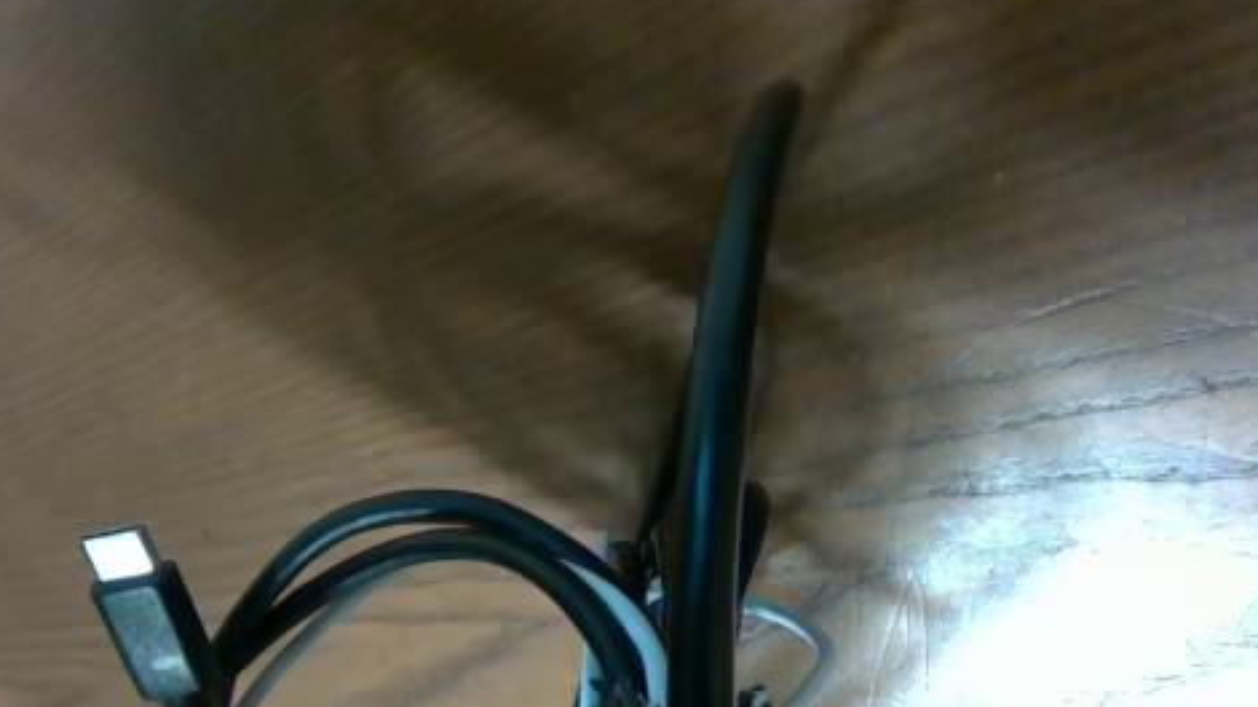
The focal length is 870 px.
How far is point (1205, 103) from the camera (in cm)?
11.7
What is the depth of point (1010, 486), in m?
0.144
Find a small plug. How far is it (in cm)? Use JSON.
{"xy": [140, 590], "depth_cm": 11.0}
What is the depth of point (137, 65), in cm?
20.7
